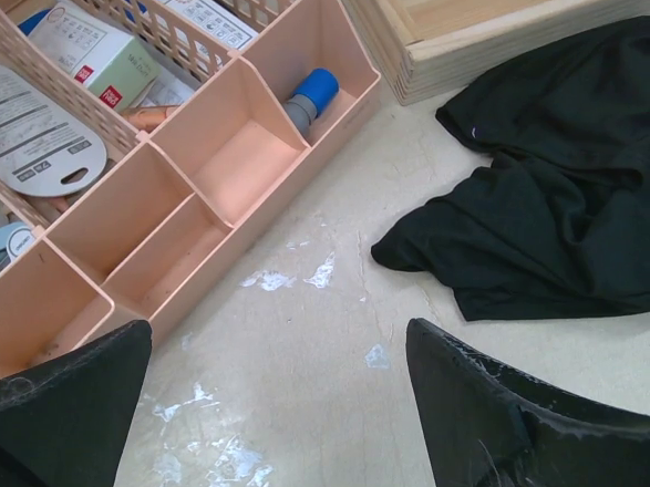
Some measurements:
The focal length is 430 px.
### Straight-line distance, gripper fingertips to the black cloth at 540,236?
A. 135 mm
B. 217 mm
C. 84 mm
B.

